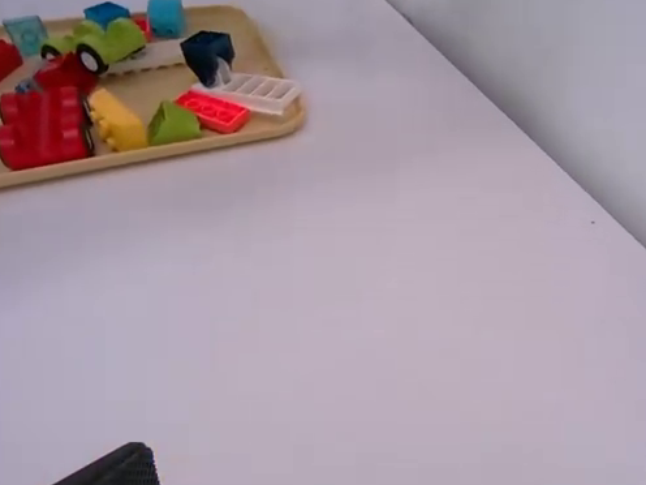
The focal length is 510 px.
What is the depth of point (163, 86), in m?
0.493
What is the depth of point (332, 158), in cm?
44.5
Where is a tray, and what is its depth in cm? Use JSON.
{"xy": [143, 89], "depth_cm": 48.9}
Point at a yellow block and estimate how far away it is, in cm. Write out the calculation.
Position in the image: (120, 128)
Edge pixels: (100, 137), (128, 109)
Size in the image = √((128 − 100)² + (137 − 109)²) = 40 px
Physical size ≈ 3.1 cm
Distance = focal length × physical size / size in the image = 510 × 3.1 / 40 = 39.5 cm
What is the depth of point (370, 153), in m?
0.454
